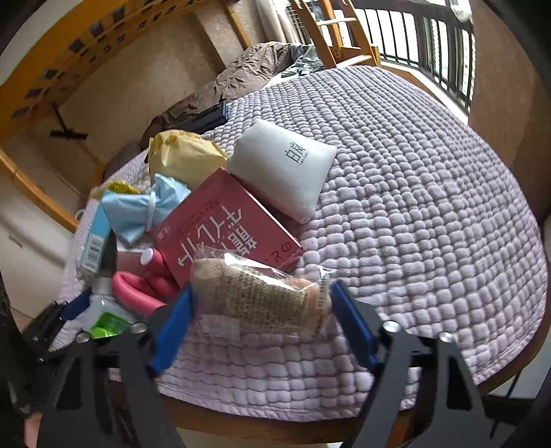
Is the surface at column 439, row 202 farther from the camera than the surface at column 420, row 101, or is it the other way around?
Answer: The surface at column 420, row 101
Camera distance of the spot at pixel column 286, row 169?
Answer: 14.6 centimetres
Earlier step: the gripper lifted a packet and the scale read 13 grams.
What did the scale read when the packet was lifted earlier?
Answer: The scale read 13 grams.
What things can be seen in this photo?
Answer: The photo shows a table with a quilted grey cover, a dark red box, a white case, a clear-wrapped brown item, a yellow crinkled item, a light blue item, a pink-red handled item, wooden chairs, a railing and dark gripper fingers.
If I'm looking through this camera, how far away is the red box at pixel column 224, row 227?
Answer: 14.0 centimetres
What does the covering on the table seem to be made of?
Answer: The table covering seems to be made of quilted fabric.
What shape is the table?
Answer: The table has a rounded shape.
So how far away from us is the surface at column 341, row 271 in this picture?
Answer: 12.9 centimetres
